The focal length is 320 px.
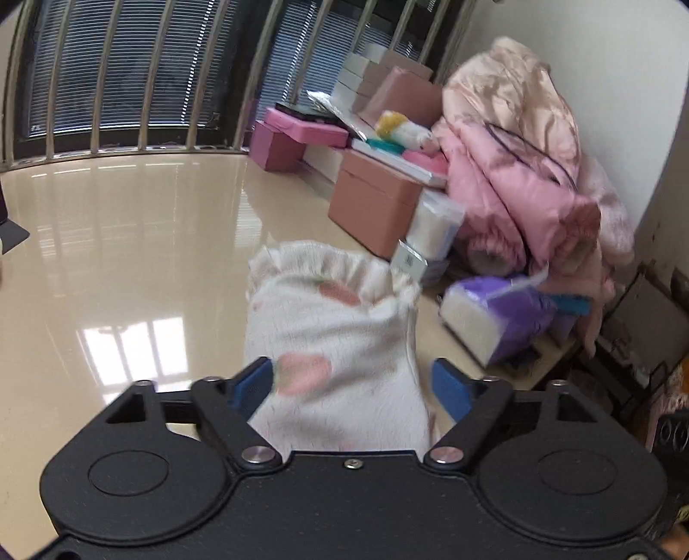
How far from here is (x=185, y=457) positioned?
0.176 feet

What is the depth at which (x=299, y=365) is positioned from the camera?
0.731 feet

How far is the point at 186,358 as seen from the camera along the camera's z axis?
0.788 ft

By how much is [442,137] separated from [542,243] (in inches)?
10.73

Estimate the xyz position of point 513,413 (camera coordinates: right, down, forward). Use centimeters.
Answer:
(4.5, 3.7, 7.8)

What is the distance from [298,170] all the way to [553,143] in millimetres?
577

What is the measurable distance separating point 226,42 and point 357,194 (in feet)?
1.91

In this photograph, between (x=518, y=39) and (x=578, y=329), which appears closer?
(x=578, y=329)

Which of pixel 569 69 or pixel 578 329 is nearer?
pixel 578 329

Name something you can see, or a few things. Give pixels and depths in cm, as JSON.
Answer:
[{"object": "glossy beige table", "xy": [130, 223], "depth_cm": 36.7}]

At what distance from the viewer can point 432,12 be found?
0.77 meters

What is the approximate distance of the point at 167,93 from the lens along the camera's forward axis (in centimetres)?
59.4

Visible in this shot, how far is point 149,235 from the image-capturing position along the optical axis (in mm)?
361

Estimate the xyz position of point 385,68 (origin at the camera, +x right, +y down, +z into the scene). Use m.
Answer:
(0.073, -0.499, 0.622)

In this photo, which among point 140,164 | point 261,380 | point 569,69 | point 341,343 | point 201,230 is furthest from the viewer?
point 569,69

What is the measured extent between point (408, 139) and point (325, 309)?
1.229 feet

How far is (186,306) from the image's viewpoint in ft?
0.94

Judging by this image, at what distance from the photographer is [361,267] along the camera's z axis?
0.946 ft
